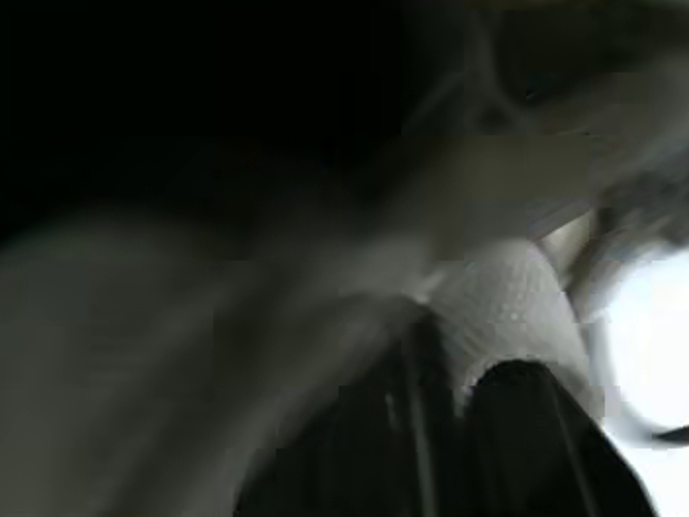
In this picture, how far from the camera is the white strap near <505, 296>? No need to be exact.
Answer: 9 cm, roughly.
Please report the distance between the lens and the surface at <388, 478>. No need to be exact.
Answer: It's roughly 6 cm from the lens.
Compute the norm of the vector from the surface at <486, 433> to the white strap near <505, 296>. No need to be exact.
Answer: The distance is about 2 cm.
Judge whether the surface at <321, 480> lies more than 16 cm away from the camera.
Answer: No.
